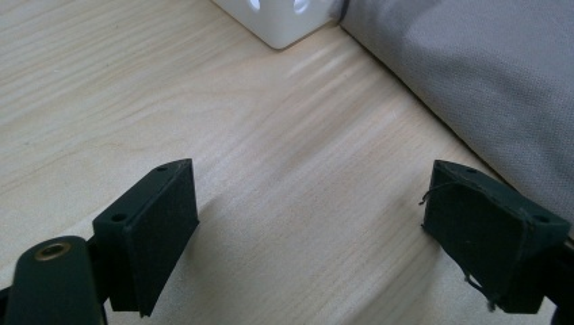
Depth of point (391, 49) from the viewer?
125 millimeters
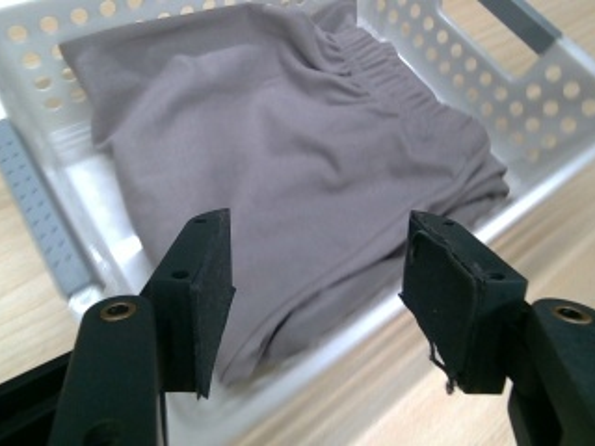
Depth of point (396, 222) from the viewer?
234 millimeters
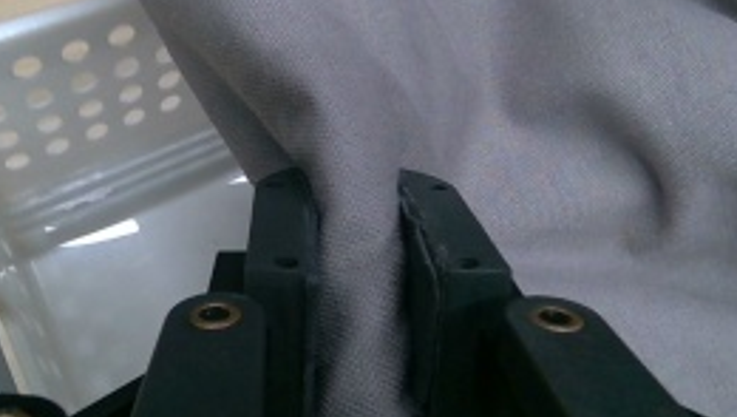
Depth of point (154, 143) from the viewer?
236 millimeters
